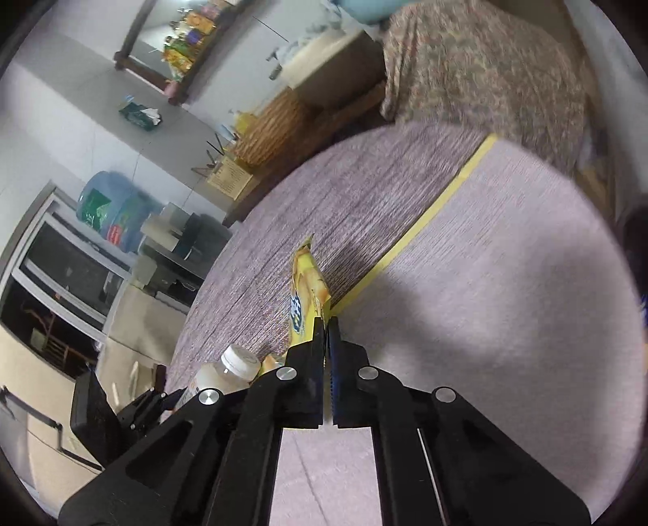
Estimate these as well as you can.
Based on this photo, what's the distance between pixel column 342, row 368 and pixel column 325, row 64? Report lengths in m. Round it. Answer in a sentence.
Pixel column 342, row 368 and pixel column 325, row 64 sit about 0.58 m from each other.
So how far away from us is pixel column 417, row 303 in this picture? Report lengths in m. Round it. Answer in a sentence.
From the viewpoint of this photo, pixel column 417, row 303 is 0.15 m away.
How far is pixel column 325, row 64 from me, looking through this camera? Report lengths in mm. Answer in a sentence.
The range from the camera to pixel column 325, row 64 is 421 mm.
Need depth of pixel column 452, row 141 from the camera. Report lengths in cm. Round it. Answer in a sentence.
The range from the camera to pixel column 452, row 141 is 20 cm.
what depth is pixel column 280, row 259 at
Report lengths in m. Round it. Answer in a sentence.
Seen from the camera, pixel column 280, row 259 lies at a depth of 0.33 m.
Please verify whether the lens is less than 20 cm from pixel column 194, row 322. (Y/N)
N.
